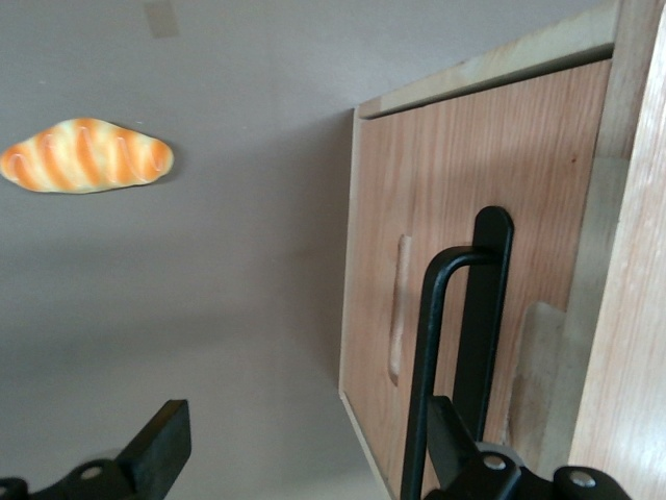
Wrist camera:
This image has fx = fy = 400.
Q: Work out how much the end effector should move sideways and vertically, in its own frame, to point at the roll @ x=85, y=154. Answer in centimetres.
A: Go 20.0 centimetres to the left and 10.7 centimetres up.
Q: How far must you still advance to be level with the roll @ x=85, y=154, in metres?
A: 0.200 metres.
